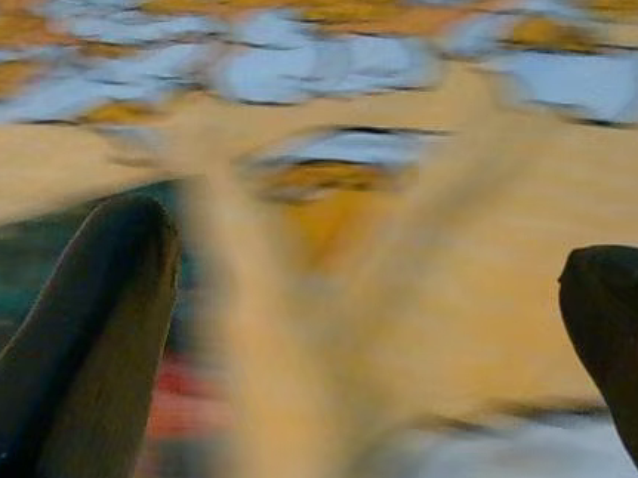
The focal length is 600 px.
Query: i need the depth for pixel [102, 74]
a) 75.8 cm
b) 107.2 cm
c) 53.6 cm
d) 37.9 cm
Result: c
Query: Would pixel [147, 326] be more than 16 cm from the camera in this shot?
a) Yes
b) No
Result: b
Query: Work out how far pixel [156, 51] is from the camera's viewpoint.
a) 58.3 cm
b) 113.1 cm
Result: a
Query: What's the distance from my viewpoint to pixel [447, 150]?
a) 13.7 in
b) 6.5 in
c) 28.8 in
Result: a
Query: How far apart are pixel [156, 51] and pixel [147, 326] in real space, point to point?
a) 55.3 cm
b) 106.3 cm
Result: a
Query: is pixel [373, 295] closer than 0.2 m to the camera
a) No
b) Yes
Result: a
